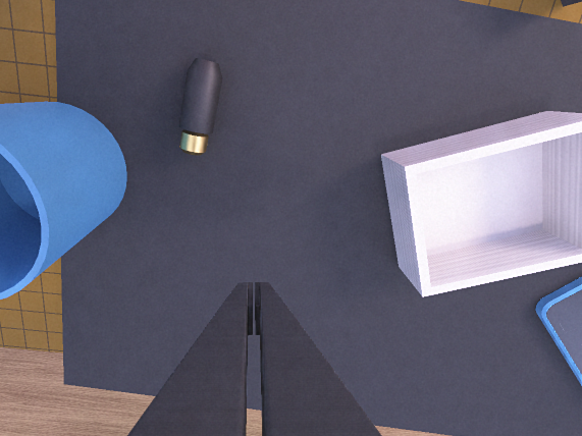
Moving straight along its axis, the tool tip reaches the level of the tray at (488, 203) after 72 mm.
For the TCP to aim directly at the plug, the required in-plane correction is 29 mm left and 79 mm up.
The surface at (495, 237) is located 178 mm from the end effector's fingertips.
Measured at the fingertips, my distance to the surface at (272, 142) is 97 mm.
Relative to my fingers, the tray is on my right.
